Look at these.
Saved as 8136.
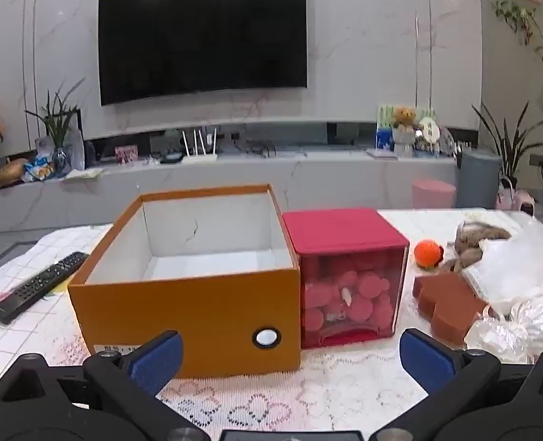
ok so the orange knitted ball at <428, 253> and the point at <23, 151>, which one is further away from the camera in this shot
the point at <23, 151>

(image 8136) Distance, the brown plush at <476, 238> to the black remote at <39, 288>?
about 0.68 m

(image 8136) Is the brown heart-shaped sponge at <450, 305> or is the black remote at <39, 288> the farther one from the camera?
the black remote

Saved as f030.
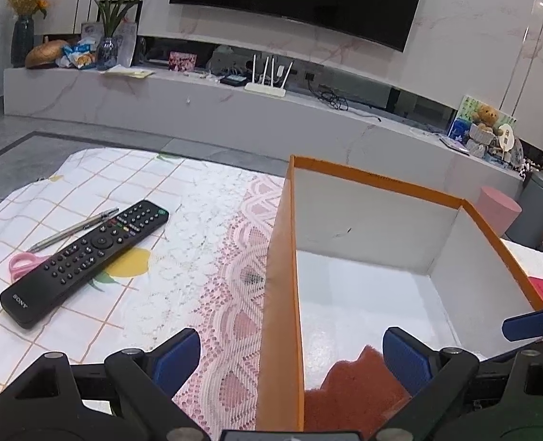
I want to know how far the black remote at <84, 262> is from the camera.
about 0.31 m

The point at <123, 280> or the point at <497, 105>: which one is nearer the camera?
the point at <123, 280>

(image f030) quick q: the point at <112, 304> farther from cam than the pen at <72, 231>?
no

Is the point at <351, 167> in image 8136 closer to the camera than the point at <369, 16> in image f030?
no

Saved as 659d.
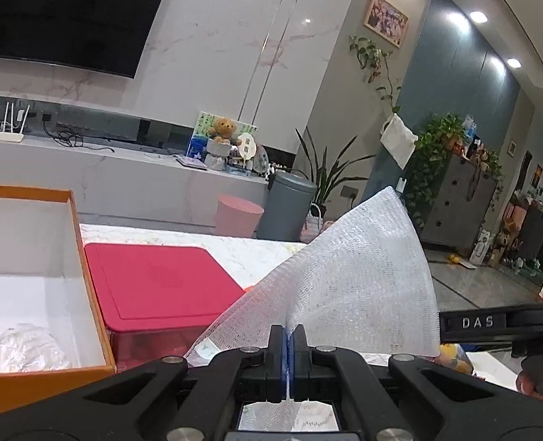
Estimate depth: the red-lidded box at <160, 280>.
about 0.25 m

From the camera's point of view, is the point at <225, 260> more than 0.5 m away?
yes

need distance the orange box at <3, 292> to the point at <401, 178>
about 2.91 m

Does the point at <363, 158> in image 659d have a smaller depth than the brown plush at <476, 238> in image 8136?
no

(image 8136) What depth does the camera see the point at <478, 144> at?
about 2.09 m

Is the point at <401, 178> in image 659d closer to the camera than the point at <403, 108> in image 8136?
no

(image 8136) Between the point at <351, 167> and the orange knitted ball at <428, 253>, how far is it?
about 1.43 m

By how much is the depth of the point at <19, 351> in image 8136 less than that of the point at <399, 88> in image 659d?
2.25 m

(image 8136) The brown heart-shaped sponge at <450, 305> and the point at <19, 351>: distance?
about 0.54 m

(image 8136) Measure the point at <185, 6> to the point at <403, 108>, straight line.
about 1.39 m

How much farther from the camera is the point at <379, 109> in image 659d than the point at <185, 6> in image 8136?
0.90 m

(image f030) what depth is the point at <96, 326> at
about 0.27 m

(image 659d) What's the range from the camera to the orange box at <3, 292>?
about 0.32 m

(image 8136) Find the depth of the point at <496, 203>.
about 1.77 m

